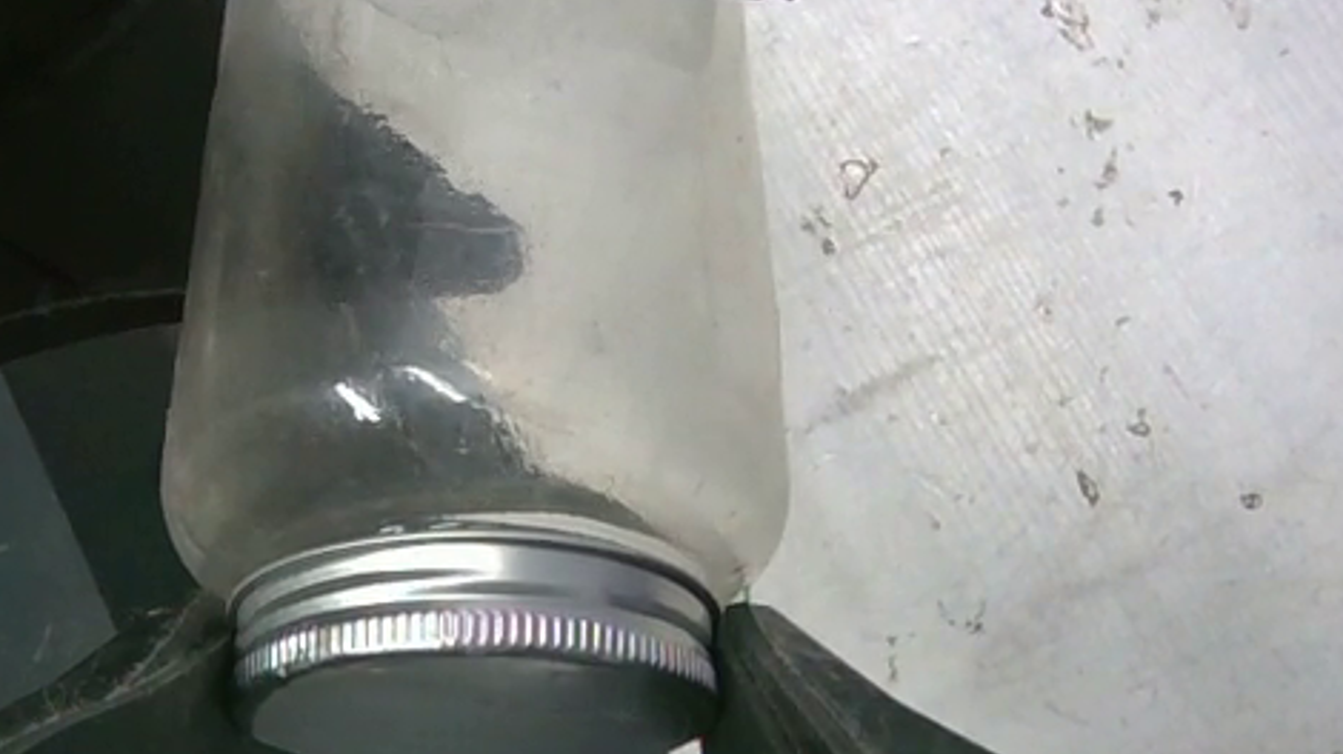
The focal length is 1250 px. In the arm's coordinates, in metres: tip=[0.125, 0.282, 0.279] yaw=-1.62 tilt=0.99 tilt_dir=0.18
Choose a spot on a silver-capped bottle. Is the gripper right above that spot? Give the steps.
Silver-capped bottle: at (475, 486)
Where the gripper would land: (471, 615)
Offset right in the picture ~ 0.009 m
Offset up in the picture ~ 0.013 m
Picture right, in the arm's axes = (cos(yaw), sin(yaw)) = (cos(-1.62), sin(-1.62)) = (-0.049, -0.999)
Picture up, in the arm's axes = (-sin(yaw), cos(yaw)) = (0.999, -0.049)
Move = offset right * picture right + offset up * picture up = 0.009 * (-0.049, -0.999) + 0.013 * (0.999, -0.049) = (0.013, -0.010) m
Target = tip + move = (0.125, 0.282) + (0.013, -0.010) = (0.138, 0.272) m
Distance to move = sqrt(0.013**2 + (-0.010)**2) = 0.016 m
Lined up (within 0.02 m)? 0.016 < 0.02, so yes
